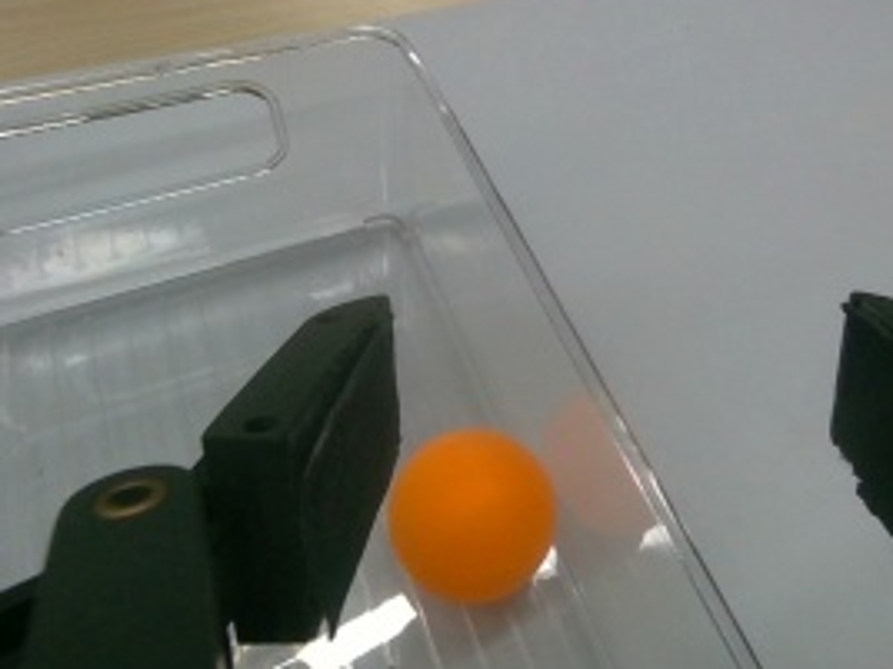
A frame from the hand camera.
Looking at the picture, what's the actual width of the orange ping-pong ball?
38 mm
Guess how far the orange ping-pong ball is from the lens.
163 mm
